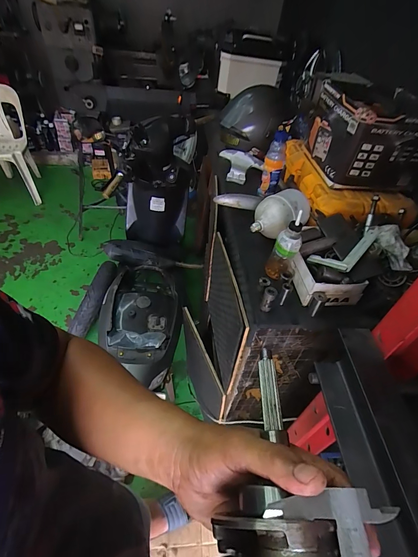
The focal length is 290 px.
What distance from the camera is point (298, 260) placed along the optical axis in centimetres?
70.3

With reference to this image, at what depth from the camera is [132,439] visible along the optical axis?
10.90 inches

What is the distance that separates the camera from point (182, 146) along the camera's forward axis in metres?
2.528

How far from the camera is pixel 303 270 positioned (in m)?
0.690

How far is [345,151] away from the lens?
80.1 cm

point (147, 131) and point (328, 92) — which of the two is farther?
point (147, 131)

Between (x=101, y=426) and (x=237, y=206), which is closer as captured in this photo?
(x=101, y=426)

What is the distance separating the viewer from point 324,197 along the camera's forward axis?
2.745ft

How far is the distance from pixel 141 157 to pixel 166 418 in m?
1.261

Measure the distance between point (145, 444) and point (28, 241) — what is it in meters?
2.266

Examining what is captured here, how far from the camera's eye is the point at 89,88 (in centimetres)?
233.8

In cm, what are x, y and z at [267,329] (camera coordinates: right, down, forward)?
(13.2, 11.7, 66.6)

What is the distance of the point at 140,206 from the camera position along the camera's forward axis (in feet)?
5.588

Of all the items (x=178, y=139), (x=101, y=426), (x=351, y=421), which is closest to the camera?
(x=101, y=426)

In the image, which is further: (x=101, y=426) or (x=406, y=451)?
(x=406, y=451)

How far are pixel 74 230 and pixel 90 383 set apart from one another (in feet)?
7.093

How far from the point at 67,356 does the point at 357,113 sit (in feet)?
2.744

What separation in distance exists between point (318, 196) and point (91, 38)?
7.405ft

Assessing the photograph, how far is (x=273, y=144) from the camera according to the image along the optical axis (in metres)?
0.910

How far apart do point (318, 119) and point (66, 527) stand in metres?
1.093

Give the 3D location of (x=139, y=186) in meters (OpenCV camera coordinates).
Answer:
(-0.368, -0.484, 1.546)

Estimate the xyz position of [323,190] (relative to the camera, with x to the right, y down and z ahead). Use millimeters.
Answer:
(337, -259, 862)

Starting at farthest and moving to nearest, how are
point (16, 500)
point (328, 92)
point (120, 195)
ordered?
point (120, 195), point (328, 92), point (16, 500)
